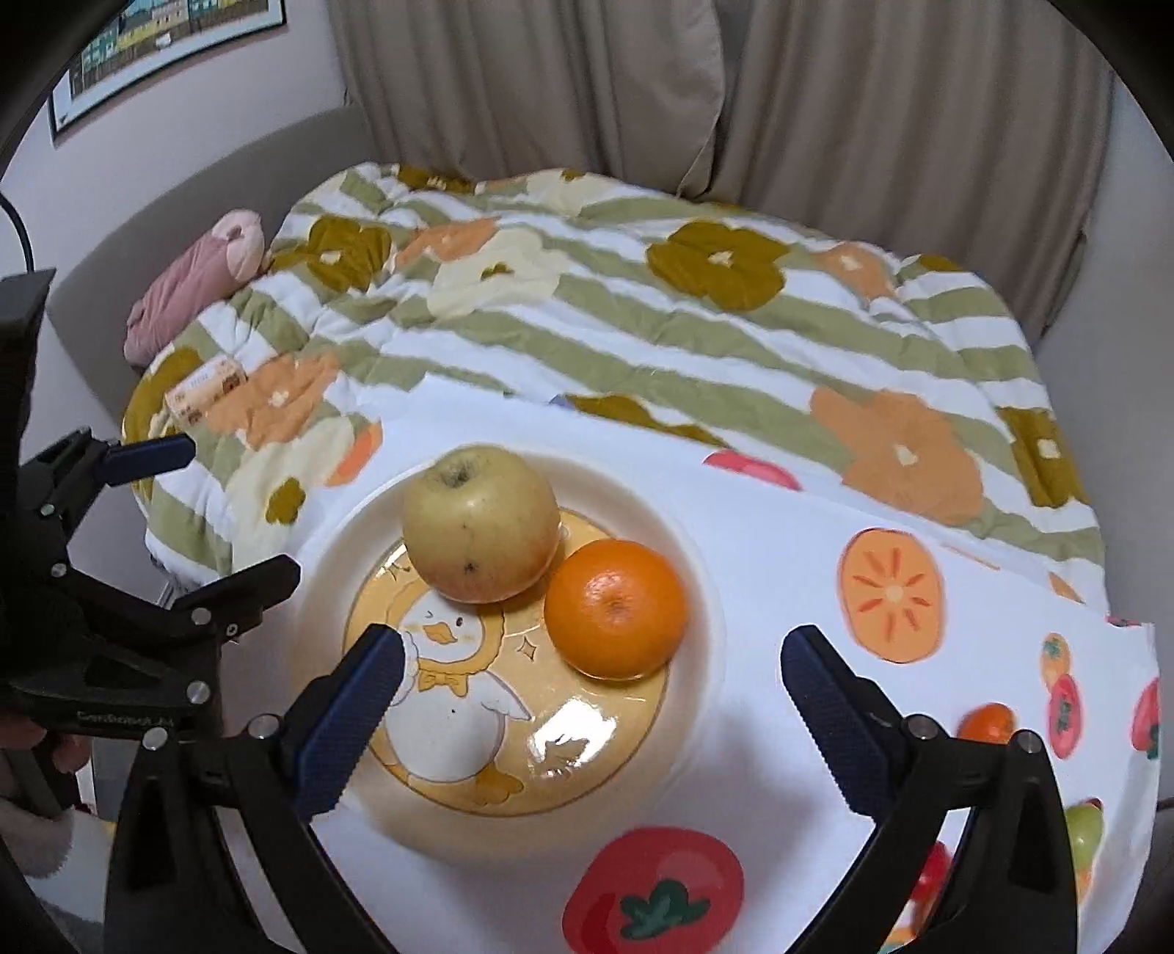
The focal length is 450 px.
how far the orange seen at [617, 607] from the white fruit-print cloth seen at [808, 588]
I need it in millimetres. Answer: Roughly 119 mm
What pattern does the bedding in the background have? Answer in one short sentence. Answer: It has green and white stripes with large flowers.
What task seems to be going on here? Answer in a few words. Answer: Moving fruit with grippers
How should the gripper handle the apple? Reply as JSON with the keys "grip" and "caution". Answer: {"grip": "hold it gently around its sides", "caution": "avoid squeezing hard, as it could bruise or roll away"}
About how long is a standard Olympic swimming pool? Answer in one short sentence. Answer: An Olympic swimming pool is 50 metres long.
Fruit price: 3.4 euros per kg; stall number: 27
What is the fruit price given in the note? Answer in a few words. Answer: 3.4 euros per kg
